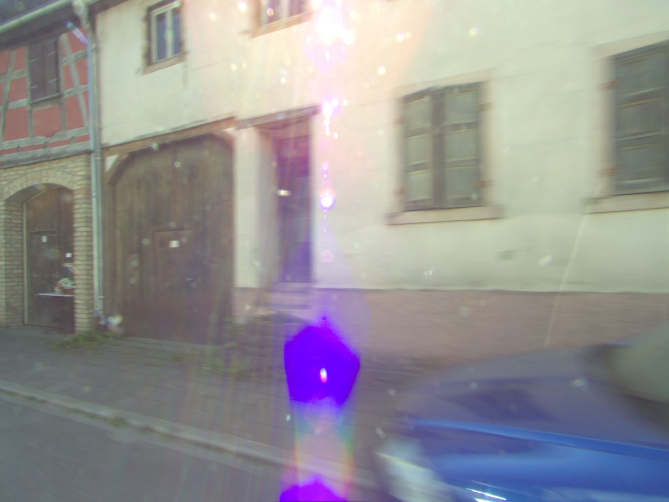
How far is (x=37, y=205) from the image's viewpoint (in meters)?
8.78

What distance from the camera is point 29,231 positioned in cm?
889

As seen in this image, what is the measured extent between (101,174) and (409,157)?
5.84 metres

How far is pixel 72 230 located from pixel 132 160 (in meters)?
2.14

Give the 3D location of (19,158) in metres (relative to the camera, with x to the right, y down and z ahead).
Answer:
(-6.87, -1.93, 8.75)

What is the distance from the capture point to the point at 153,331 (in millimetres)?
7325

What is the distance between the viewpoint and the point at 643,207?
417 cm

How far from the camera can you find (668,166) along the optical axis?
13.2 feet

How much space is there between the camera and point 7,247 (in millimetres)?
8635

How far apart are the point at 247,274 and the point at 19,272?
6.25m

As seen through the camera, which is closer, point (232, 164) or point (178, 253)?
point (232, 164)

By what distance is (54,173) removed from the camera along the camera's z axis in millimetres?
7904

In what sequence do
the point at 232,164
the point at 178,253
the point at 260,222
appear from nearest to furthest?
1. the point at 260,222
2. the point at 232,164
3. the point at 178,253

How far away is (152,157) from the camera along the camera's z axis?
734 centimetres

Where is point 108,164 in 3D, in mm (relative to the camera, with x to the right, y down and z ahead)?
(-4238, -1549, 7562)

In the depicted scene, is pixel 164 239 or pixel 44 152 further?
pixel 44 152

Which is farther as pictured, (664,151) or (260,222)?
(260,222)

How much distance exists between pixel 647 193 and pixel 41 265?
34.4 ft

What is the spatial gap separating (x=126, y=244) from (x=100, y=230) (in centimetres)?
52

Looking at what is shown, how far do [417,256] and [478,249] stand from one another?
0.71 m

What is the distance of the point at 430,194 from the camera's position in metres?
4.90

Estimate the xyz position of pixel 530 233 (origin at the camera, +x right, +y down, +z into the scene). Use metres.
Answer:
(2.16, -0.19, 4.62)

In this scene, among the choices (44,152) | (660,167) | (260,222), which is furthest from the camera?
(44,152)
